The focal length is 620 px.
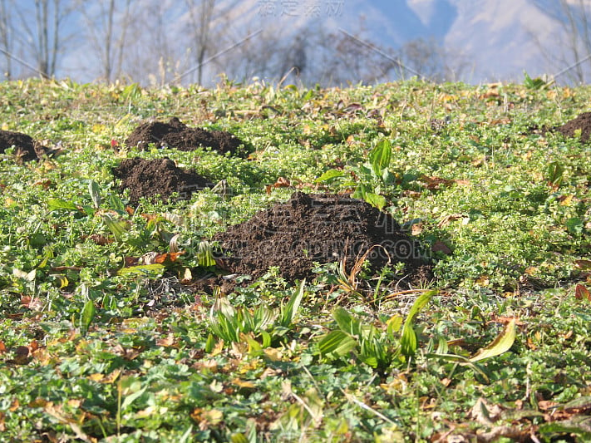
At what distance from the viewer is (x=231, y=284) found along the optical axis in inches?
145

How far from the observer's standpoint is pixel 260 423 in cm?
249

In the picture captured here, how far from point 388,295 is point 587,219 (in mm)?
1905

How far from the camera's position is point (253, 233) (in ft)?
13.4

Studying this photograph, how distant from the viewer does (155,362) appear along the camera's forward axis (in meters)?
2.90

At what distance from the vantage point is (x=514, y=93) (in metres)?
7.65

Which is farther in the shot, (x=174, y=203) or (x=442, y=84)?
(x=442, y=84)

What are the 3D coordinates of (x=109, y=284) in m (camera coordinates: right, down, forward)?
(-1.08, 0.37, 3.60)

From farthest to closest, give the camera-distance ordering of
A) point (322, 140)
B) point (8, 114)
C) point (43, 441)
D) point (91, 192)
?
point (8, 114), point (322, 140), point (91, 192), point (43, 441)

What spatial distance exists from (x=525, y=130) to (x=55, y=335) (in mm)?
4891

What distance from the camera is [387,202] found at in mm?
4881

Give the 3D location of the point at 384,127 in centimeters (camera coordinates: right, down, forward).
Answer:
(92, -97, 639)

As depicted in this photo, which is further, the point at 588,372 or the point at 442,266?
the point at 442,266

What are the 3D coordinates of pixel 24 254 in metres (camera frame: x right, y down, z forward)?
(-1.68, 0.21, 3.85)

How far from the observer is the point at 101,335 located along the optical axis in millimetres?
3081

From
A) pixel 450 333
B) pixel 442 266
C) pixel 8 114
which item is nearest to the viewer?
pixel 450 333

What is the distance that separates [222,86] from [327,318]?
5568 millimetres

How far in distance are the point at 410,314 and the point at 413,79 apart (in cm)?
595

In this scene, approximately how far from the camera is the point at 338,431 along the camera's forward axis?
234 centimetres

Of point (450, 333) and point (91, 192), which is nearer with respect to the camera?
point (450, 333)

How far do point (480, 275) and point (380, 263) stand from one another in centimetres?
62

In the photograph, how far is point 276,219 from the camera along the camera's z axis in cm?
412

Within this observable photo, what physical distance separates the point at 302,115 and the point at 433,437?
4.88m
